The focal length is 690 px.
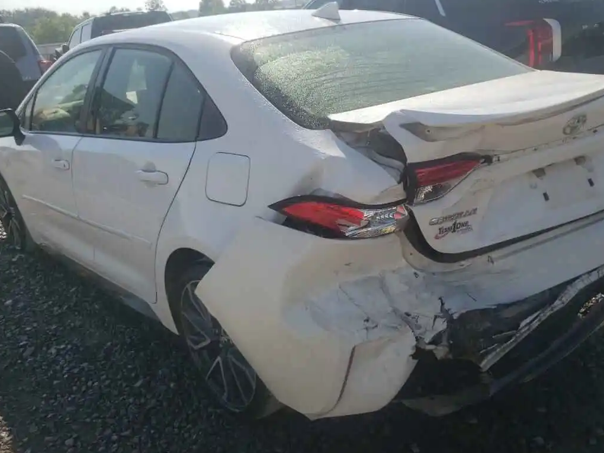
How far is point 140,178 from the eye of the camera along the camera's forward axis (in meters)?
3.14

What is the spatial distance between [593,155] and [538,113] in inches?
20.0

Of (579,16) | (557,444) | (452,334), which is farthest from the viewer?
(579,16)

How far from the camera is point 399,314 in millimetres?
2203

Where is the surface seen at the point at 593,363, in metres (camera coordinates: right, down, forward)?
(1.32, 0.62, 3.10)

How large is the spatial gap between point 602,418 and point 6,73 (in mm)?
7516

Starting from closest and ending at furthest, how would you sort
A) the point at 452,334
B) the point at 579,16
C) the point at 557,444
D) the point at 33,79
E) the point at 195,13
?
the point at 452,334 < the point at 557,444 < the point at 579,16 < the point at 33,79 < the point at 195,13

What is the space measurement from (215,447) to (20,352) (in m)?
1.60

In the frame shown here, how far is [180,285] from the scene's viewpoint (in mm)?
3030

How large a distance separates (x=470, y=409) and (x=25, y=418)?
2.05m

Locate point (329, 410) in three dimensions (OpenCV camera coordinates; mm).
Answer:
(92, 616, 2304)

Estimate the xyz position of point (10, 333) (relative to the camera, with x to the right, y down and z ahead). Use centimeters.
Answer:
(-173, 63, 414)

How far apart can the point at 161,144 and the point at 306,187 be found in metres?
1.03

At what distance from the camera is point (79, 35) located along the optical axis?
45.5 ft

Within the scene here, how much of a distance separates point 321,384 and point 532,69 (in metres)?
1.92

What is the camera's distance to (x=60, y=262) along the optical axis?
188 inches

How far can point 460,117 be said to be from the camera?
7.24ft

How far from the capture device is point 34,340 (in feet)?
13.2

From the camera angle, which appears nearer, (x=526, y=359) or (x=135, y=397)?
(x=526, y=359)

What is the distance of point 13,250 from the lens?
5590 millimetres

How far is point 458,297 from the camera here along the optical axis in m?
2.26

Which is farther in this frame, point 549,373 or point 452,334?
point 549,373

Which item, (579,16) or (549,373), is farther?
(579,16)
